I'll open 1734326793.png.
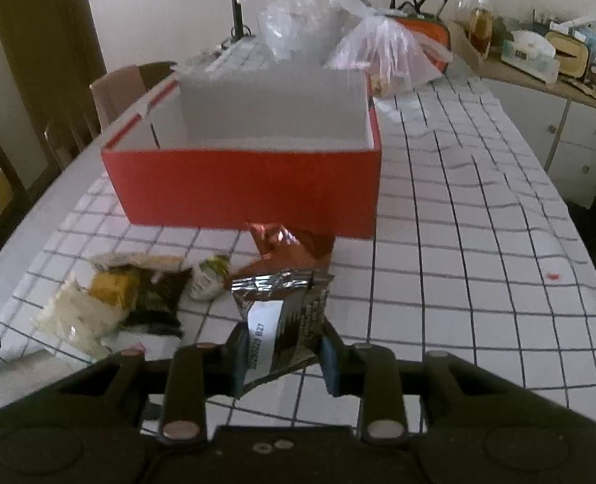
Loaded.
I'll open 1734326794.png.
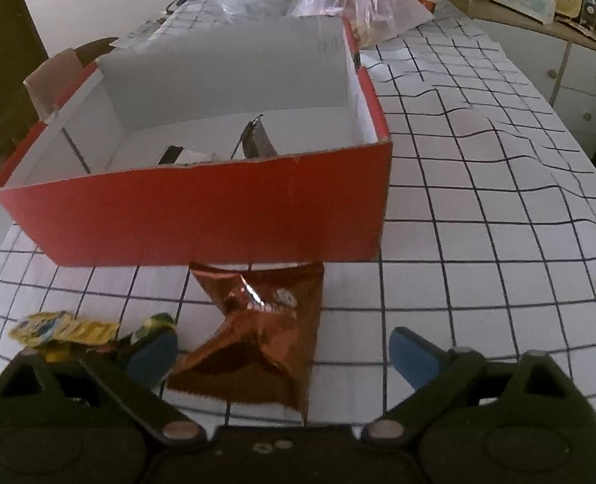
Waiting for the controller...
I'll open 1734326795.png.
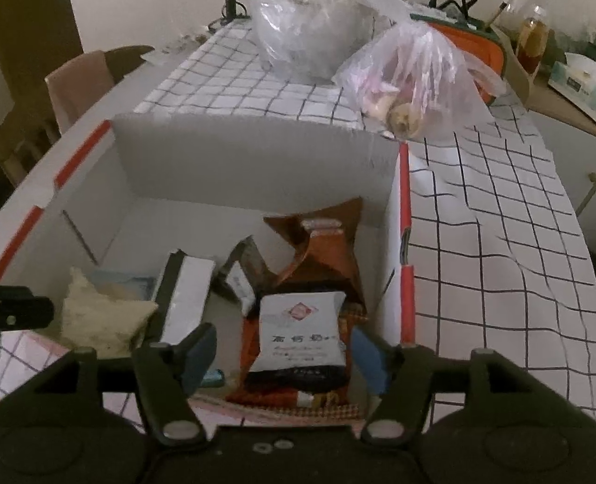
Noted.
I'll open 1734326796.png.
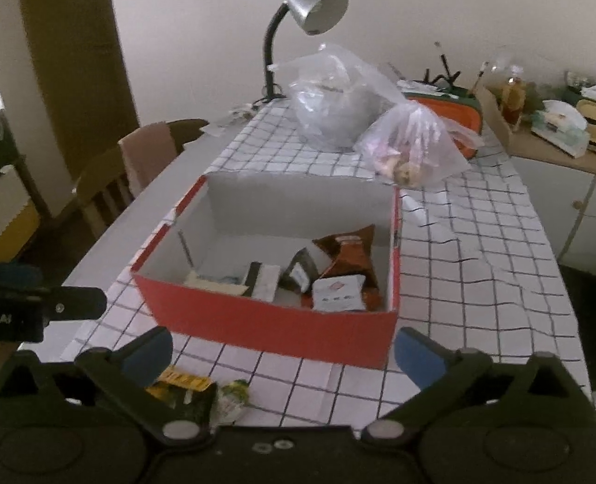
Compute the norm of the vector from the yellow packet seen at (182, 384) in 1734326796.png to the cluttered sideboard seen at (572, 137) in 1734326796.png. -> 101.1 cm
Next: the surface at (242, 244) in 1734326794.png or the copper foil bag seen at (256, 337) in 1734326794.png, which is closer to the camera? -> the copper foil bag seen at (256, 337) in 1734326794.png
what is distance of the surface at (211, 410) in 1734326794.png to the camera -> 19.2 cm
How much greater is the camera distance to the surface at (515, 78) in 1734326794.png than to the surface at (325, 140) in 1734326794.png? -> 7.3 cm
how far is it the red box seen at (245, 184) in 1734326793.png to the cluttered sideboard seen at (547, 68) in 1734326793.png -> 91.3 cm
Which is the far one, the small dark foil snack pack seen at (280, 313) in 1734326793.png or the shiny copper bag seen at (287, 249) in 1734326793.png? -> the shiny copper bag
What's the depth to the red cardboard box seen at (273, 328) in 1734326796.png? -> 33.7 cm
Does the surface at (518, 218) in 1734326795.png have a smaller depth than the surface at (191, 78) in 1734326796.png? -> yes
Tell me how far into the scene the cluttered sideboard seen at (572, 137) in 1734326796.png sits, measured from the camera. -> 67.3 cm
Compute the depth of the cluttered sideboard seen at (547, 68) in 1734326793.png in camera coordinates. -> 66.9 cm
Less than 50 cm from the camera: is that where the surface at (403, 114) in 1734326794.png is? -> yes
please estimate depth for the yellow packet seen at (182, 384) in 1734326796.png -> 32.7 cm
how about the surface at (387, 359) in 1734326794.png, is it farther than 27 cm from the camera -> no
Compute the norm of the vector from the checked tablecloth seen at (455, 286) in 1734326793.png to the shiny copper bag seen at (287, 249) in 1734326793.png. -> 16.5 cm
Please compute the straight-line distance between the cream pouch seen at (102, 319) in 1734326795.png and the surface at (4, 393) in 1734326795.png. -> 15.9 cm
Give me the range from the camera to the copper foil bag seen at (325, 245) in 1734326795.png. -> 26.0 cm
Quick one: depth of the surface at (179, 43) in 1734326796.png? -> 103.0 cm
